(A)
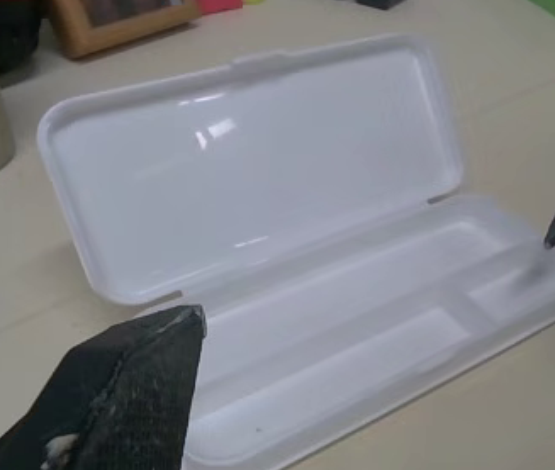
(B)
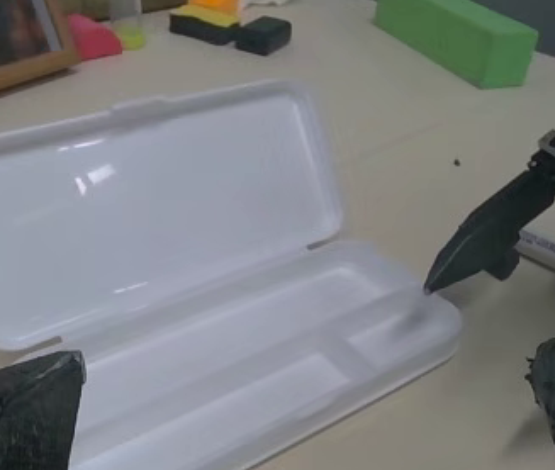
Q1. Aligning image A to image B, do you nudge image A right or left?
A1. left

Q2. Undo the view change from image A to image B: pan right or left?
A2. left

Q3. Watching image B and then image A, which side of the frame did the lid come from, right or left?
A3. left

